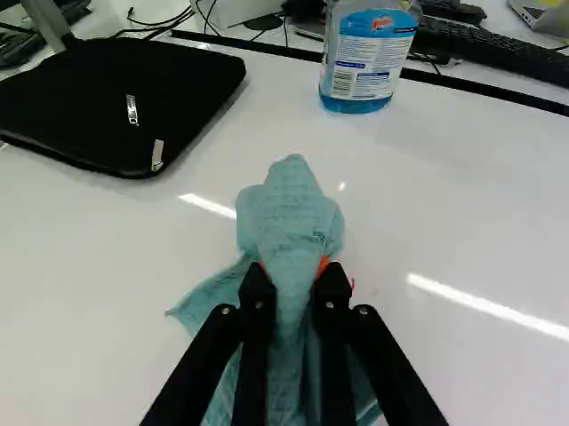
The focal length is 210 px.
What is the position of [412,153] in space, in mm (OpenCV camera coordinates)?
(162, -92, 286)

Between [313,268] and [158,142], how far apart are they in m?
0.234

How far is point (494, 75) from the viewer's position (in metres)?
0.377

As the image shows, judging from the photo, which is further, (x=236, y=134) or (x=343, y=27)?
(x=236, y=134)

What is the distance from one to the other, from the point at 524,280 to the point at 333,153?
0.789ft

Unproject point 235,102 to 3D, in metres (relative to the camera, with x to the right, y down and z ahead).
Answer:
(-0.093, -0.192, 0.341)

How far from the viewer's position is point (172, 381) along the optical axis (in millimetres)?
89

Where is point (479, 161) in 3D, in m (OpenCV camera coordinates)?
(0.249, -0.080, 0.278)

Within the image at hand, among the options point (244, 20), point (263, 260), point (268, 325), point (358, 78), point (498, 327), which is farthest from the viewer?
point (244, 20)

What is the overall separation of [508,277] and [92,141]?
46.3 centimetres

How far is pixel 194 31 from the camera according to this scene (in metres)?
0.467

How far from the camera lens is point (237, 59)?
343 mm

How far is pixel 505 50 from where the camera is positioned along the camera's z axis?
1.211 feet

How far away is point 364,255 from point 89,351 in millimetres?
255

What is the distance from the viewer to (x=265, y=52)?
44.0 centimetres

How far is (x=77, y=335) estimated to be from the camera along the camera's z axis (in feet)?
0.574

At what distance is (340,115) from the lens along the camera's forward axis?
0.325 meters

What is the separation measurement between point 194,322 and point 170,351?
3.0 centimetres

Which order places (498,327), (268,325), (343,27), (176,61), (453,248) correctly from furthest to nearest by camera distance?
(176,61)
(343,27)
(453,248)
(498,327)
(268,325)

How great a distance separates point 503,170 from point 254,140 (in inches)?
13.06

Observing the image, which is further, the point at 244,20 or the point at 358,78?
the point at 244,20

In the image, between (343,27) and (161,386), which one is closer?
(161,386)

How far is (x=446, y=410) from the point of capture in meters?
0.151
